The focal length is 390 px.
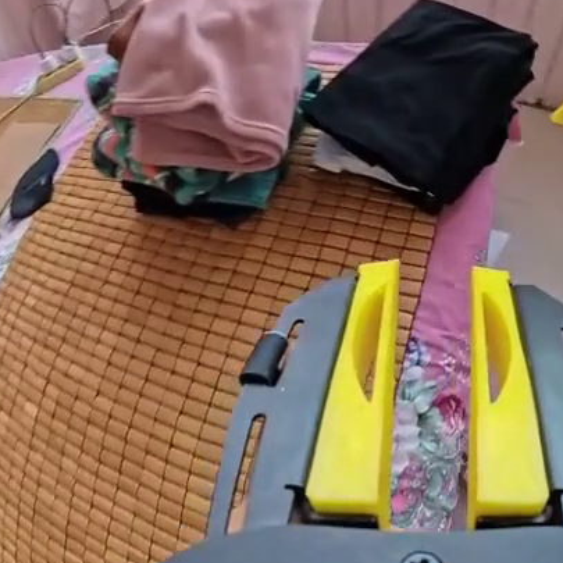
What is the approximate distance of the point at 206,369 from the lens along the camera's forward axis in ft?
1.601

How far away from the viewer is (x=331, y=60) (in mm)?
640

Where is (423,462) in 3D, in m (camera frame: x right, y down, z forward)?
(0.153, 0.216, 0.414)

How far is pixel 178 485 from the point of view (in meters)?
0.438

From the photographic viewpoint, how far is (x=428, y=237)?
486mm

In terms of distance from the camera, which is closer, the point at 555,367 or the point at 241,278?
the point at 555,367

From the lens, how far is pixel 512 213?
0.998 metres

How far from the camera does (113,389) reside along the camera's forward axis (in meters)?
0.513

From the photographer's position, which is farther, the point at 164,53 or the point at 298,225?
the point at 298,225

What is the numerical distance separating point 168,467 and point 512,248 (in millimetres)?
986

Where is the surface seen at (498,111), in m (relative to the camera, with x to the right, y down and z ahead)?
(0.262, -0.221, 0.414)

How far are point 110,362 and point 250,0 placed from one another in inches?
19.40

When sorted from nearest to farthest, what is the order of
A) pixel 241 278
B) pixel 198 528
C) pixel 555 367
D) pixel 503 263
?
pixel 555 367 → pixel 198 528 → pixel 241 278 → pixel 503 263

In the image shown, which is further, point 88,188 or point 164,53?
point 88,188

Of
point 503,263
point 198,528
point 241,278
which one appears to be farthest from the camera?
point 503,263

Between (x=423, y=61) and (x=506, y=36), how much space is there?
0.421 ft

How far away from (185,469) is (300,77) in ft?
1.580

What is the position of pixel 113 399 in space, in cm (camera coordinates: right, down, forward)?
(-23.2, 15.1, 50.8)

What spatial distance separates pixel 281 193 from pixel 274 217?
4.1 cm

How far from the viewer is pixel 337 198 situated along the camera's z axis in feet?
1.777

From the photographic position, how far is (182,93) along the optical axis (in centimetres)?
42.1

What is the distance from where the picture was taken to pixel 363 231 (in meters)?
0.508

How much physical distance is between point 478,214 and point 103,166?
573 millimetres
